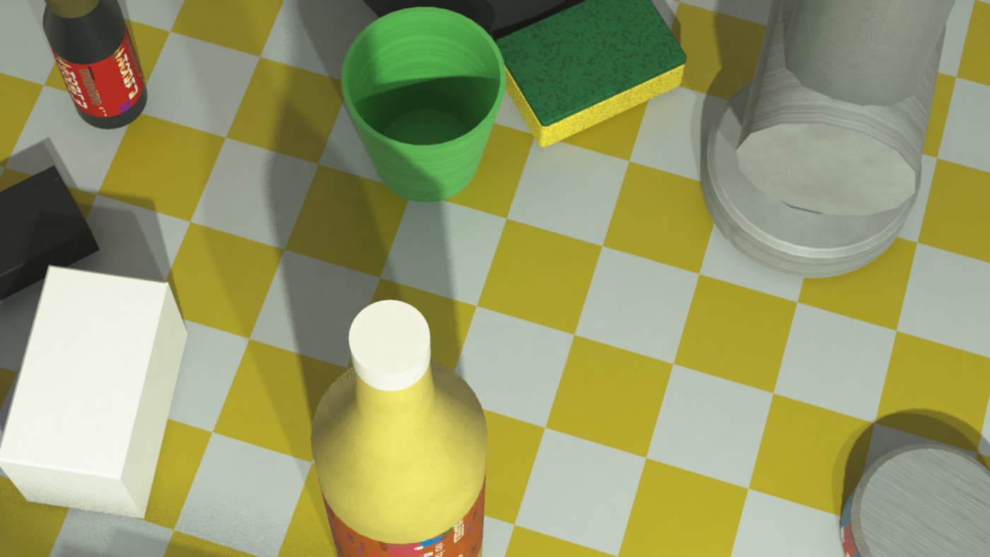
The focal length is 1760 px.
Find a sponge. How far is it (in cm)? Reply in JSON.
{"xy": [589, 65], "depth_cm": 101.2}
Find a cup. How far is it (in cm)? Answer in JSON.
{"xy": [424, 98], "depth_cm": 102.2}
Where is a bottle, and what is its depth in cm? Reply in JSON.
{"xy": [400, 445], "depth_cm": 71.1}
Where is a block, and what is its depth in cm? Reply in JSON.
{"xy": [94, 391], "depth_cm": 88.3}
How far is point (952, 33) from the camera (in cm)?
106.2
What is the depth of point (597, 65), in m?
1.012
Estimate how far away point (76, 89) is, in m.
0.988
